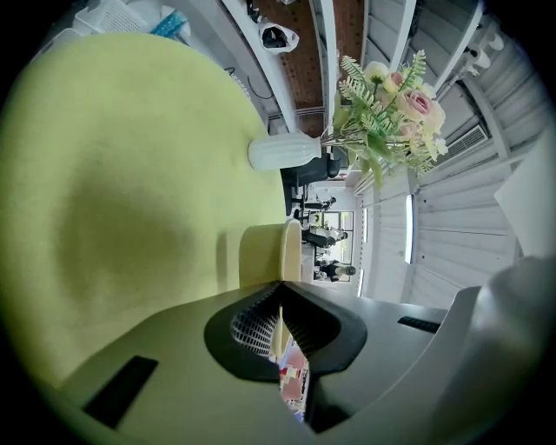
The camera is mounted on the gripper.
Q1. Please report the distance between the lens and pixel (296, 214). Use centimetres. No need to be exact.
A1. I'd say 260 cm.

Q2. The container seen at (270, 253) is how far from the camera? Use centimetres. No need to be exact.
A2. That's 12 cm.

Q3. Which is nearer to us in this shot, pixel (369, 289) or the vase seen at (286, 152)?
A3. The vase seen at (286, 152) is nearer the lens.

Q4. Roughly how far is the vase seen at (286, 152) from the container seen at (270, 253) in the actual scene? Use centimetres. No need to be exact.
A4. That's roughly 18 cm.

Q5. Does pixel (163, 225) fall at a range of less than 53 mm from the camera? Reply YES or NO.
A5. NO

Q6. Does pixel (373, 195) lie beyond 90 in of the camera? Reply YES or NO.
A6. YES

